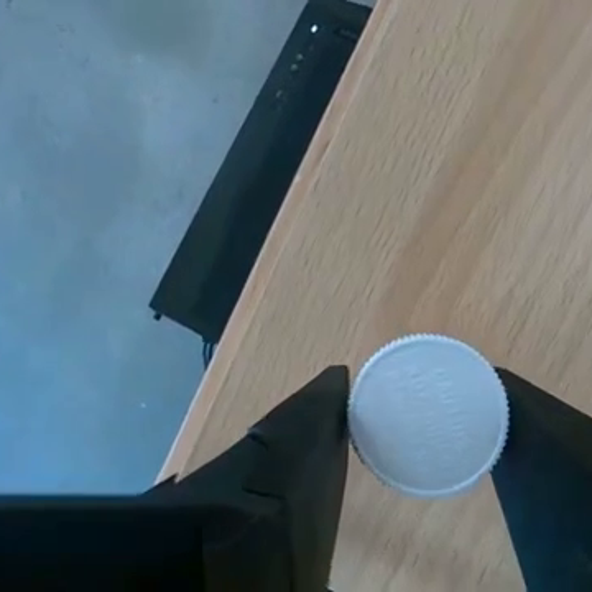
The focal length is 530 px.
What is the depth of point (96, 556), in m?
0.035
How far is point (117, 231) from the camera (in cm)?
105.9
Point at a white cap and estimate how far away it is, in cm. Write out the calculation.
Location: (430, 402)
Opposite edges: (371, 358), (485, 472)
Size in the image = sqrt((485 - 371)^2 + (472 - 358)^2) = 161 px
True size ≈ 2.5 cm
Depth = focal length * true size / size in the image = 530 * 2.5 / 161 = 8.2 cm
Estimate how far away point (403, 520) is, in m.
0.142
